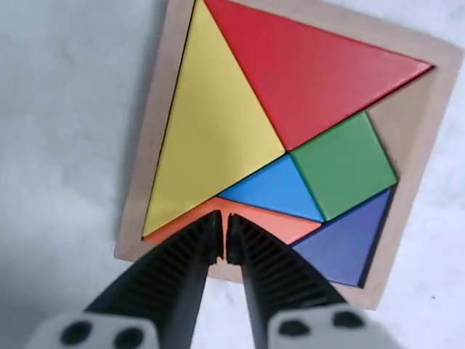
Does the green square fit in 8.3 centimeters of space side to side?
yes
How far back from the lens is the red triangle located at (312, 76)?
It's about 12.9 centimeters away.
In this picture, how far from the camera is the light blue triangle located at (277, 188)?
Estimated at 13.4 centimeters.
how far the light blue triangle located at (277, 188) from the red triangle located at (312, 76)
It comes to 4.7 centimeters.
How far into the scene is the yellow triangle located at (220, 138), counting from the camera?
Roughly 13.0 centimeters from the viewpoint.
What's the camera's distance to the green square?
Estimated at 13.5 centimeters.
